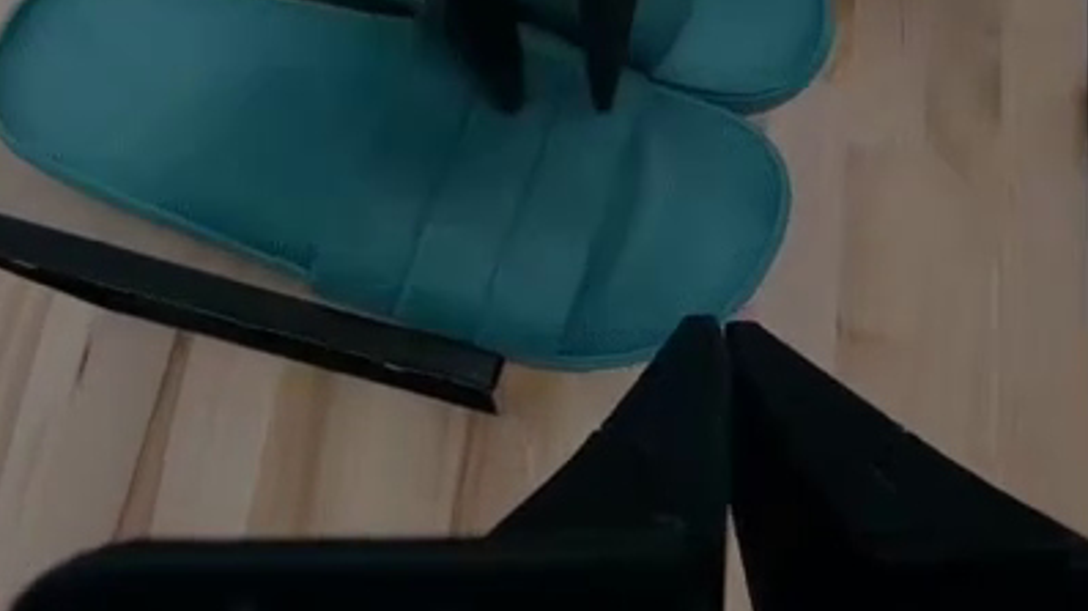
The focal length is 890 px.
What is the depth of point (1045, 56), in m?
0.535
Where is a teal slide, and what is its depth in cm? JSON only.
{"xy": [258, 113], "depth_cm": 28.5}
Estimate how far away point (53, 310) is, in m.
0.424
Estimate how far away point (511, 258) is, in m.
0.267
